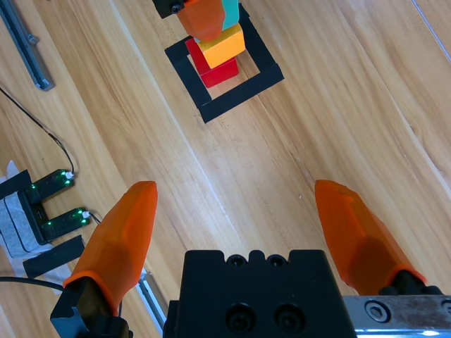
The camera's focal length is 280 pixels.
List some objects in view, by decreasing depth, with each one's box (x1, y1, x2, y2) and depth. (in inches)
- metal rail: [0, 0, 54, 91], 13.1 in
- black electronic device: [25, 169, 75, 204], 12.9 in
- black electronic device: [39, 208, 90, 242], 12.8 in
- black square tape outline: [165, 4, 284, 123], 12.1 in
- red block: [185, 38, 239, 88], 11.8 in
- yellow block: [197, 23, 245, 68], 9.6 in

